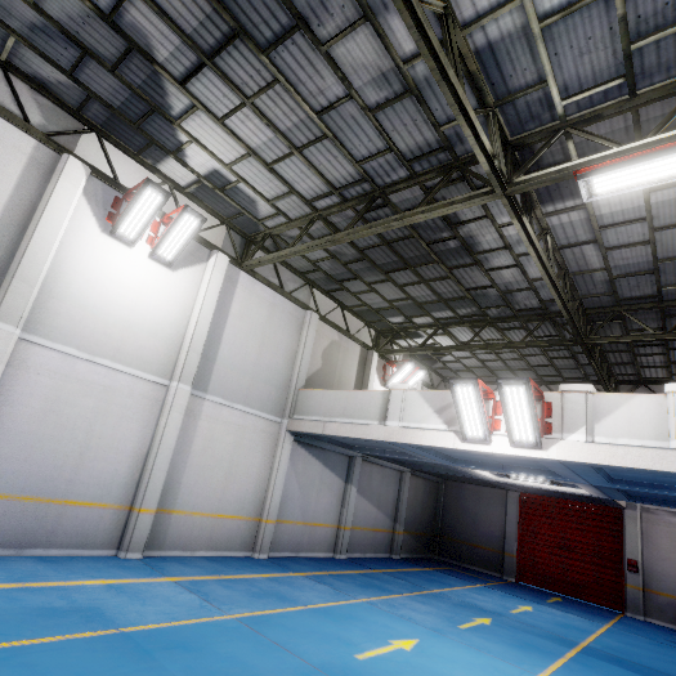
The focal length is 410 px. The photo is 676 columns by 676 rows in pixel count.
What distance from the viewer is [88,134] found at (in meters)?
9.25

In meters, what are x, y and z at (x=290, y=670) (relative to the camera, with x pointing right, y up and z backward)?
(-0.66, -4.54, -5.46)

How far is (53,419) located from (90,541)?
9.23ft

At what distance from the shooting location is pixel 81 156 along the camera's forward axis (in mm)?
9100

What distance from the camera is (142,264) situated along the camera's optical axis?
995 centimetres

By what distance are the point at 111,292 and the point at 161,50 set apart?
16.4ft

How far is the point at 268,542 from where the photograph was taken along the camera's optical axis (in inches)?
477

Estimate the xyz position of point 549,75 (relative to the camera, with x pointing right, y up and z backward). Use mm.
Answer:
(3263, 4083, -6755)

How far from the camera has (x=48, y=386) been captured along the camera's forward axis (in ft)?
26.8

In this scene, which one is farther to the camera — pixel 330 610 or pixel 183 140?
pixel 183 140

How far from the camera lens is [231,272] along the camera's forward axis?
12.1 metres

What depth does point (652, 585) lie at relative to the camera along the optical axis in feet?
51.6

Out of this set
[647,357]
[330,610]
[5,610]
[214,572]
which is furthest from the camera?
[647,357]

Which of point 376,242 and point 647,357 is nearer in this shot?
point 376,242

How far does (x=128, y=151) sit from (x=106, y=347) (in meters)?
4.81

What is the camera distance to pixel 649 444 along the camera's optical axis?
7.69 m

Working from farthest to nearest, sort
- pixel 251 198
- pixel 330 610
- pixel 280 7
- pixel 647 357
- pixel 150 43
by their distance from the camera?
pixel 647 357, pixel 251 198, pixel 330 610, pixel 150 43, pixel 280 7

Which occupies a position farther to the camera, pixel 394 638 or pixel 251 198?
pixel 251 198

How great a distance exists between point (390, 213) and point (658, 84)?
5344 mm

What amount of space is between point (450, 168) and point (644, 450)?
642 centimetres

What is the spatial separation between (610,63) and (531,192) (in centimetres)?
266

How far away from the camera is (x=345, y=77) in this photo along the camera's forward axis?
733cm

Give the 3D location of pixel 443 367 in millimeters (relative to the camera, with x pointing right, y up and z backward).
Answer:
(5361, -1557, -21527)
